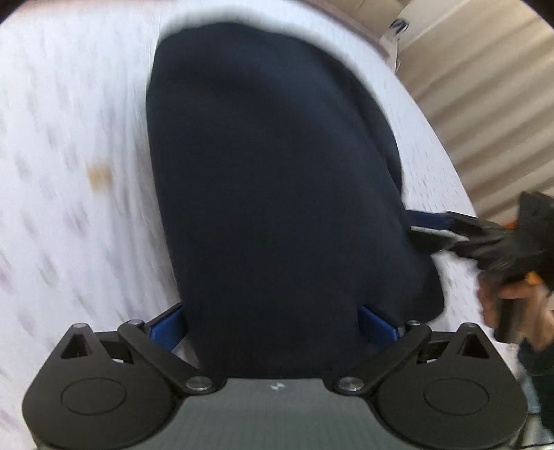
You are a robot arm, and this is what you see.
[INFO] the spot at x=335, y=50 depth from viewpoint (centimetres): 54.9
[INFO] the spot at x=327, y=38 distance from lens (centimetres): 57.4
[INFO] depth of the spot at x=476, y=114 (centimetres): 105.2
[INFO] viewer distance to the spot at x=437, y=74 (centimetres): 119.3
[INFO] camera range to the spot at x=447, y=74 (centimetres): 113.6
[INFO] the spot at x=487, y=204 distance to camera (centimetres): 110.8
